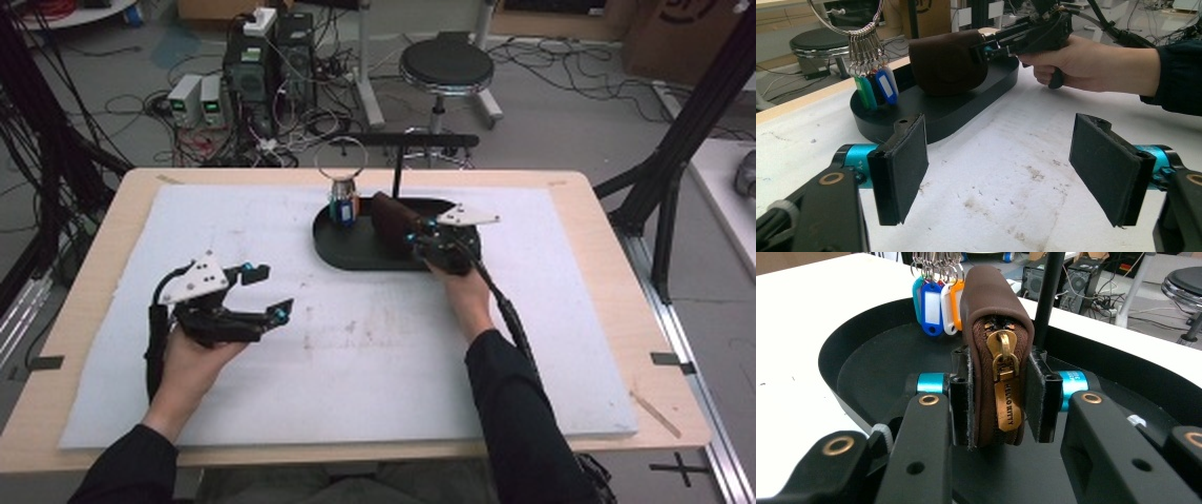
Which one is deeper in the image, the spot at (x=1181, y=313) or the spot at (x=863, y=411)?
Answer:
the spot at (x=1181, y=313)
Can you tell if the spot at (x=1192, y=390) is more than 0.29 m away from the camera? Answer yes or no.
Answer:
no
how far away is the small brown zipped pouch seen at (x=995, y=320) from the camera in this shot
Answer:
0.097 m
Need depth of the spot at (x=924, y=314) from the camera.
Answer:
0.207 m
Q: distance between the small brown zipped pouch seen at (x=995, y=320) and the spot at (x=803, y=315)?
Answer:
0.290 m
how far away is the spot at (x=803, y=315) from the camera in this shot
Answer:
0.277 m
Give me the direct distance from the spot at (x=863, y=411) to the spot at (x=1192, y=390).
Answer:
0.220 m
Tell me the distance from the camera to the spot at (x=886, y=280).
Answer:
0.368 m
